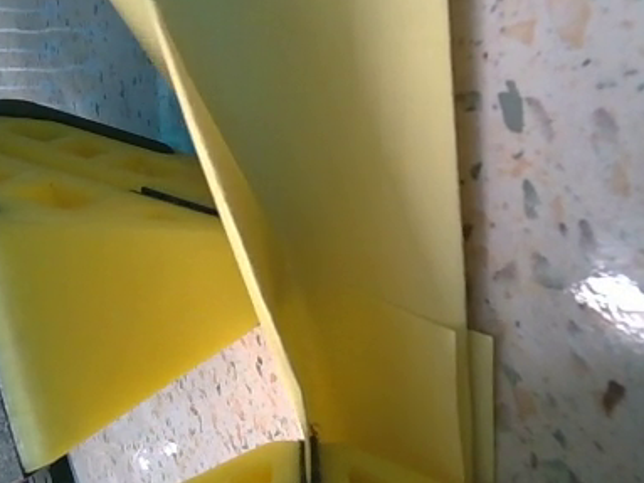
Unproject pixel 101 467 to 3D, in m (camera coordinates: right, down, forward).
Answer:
(-0.087, 0.089, 0.257)

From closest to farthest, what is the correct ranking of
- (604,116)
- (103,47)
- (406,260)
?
(604,116) → (406,260) → (103,47)

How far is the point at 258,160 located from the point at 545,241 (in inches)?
1.82

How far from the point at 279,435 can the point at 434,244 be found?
0.061 metres

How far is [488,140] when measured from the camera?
7.1 centimetres

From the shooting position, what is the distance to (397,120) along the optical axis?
7.8 cm

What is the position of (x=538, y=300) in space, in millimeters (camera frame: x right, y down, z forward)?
(22, 6, 68)

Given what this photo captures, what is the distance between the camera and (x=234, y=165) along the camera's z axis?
9.8cm

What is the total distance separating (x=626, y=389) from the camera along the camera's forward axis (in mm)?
61

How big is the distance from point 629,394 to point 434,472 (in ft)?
0.099

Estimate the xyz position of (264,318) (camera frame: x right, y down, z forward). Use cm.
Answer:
(-0.8, 1.1, 9.3)

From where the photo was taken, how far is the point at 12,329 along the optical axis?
8.0 cm

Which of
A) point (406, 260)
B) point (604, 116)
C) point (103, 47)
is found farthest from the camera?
point (103, 47)

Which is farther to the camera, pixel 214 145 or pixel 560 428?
pixel 214 145

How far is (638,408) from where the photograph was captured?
0.060 metres

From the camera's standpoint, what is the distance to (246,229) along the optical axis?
0.304ft

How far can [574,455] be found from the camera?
6.7 centimetres

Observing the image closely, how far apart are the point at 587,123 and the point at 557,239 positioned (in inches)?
0.46

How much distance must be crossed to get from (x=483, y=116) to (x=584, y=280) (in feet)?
0.066

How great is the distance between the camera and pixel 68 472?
31.9 centimetres

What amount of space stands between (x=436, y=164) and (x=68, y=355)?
0.170 ft

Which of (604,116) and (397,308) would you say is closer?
(604,116)

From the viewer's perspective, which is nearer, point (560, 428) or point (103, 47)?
point (560, 428)
